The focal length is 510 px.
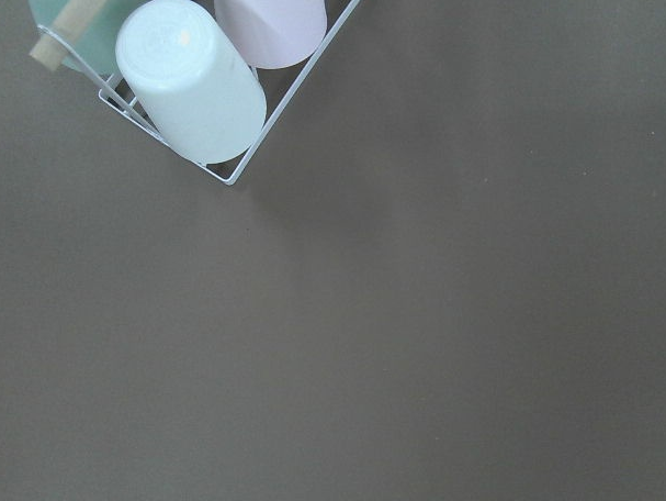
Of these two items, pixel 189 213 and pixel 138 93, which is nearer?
pixel 138 93

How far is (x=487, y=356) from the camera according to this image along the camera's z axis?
1.371ft

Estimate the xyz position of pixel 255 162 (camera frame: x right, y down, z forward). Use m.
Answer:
(-0.066, -0.075, 0.434)

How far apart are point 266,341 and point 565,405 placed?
0.252 meters

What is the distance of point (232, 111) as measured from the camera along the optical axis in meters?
0.312

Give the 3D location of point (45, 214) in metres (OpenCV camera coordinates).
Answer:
(-0.241, -0.030, 0.432)

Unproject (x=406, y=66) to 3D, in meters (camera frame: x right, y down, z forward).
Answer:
(0.063, -0.158, 0.440)

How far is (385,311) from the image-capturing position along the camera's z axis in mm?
422

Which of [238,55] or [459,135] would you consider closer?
[238,55]

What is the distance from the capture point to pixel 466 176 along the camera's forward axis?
43.1 cm

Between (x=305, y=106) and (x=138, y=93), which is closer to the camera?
(x=138, y=93)

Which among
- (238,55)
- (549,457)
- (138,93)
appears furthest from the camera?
(549,457)

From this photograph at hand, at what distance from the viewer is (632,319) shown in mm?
419

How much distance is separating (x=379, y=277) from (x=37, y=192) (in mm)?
296

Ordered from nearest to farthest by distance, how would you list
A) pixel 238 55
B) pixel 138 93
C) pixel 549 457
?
pixel 138 93 < pixel 238 55 < pixel 549 457

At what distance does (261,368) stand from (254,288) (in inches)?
2.60

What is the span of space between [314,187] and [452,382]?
19.8cm

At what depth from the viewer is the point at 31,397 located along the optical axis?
16.49 inches

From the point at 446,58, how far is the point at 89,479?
459mm

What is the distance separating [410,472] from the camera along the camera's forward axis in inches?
16.17

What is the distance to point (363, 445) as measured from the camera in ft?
1.355

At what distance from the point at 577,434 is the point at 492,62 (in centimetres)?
32.0

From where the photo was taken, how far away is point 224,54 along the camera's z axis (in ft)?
0.935
